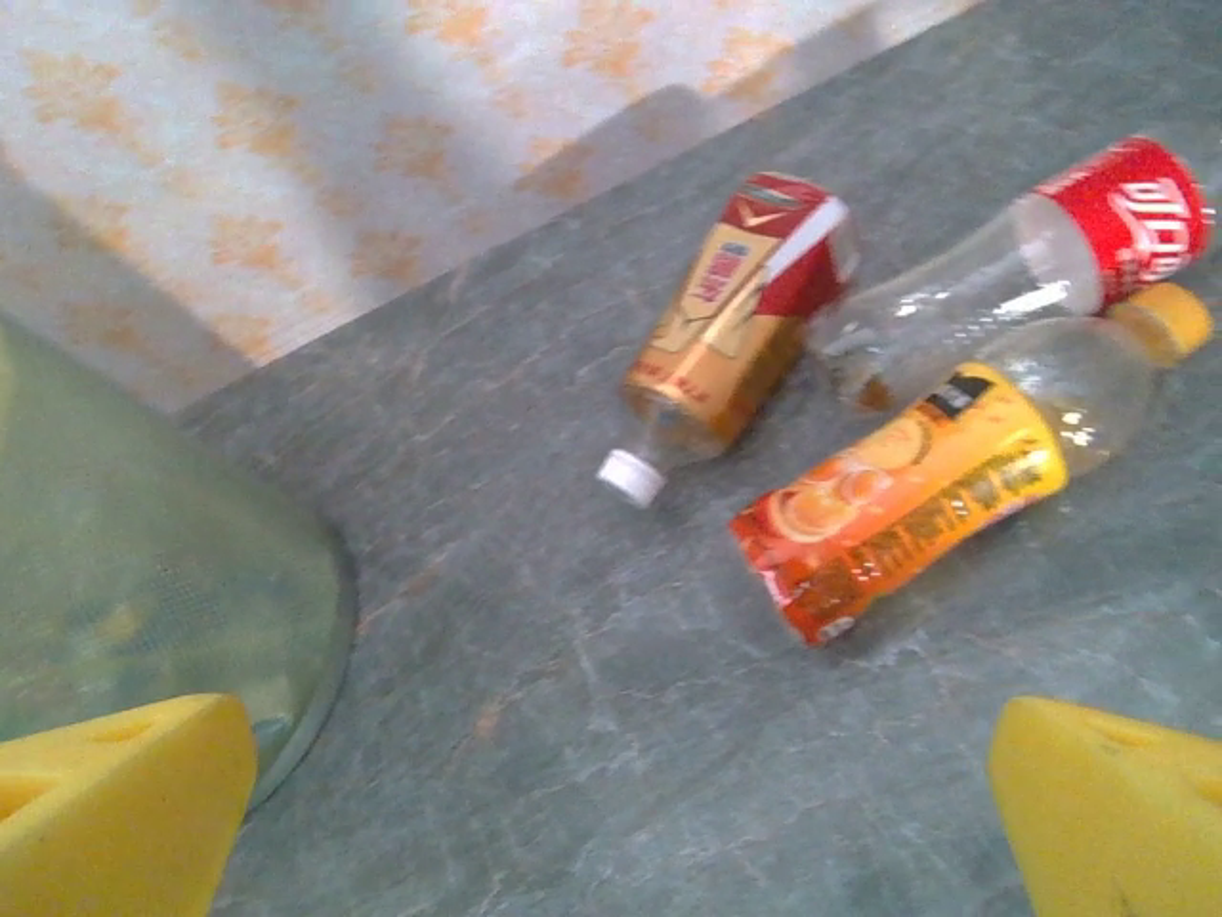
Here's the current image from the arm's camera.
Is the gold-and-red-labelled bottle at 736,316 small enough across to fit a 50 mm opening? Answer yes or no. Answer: No.
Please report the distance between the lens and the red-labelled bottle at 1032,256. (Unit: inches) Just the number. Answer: 12.4
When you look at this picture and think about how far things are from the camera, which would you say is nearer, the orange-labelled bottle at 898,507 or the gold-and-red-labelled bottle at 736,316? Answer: orange-labelled bottle
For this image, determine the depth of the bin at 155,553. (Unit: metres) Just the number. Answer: 0.332
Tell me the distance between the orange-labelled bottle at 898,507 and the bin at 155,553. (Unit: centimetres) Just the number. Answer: 31.9
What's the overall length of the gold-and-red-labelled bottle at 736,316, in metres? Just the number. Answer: 0.182
